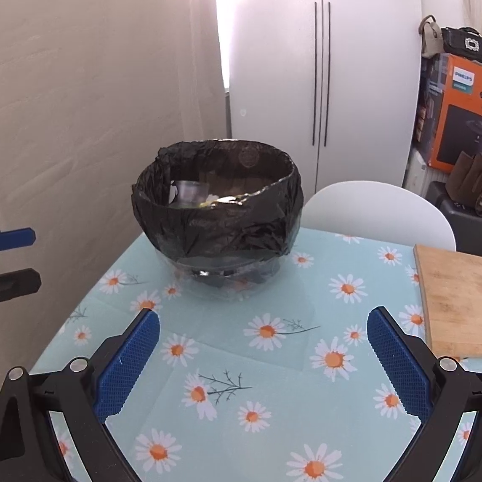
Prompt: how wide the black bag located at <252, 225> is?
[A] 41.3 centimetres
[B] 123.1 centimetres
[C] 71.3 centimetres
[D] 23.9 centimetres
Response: [D] 23.9 centimetres

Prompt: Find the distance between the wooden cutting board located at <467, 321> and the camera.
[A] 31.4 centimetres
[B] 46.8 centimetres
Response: [A] 31.4 centimetres

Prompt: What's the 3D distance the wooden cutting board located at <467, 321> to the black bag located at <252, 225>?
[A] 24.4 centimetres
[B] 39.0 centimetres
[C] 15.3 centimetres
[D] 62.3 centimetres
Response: [B] 39.0 centimetres

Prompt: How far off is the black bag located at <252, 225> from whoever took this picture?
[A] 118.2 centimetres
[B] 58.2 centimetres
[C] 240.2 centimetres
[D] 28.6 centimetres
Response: [D] 28.6 centimetres

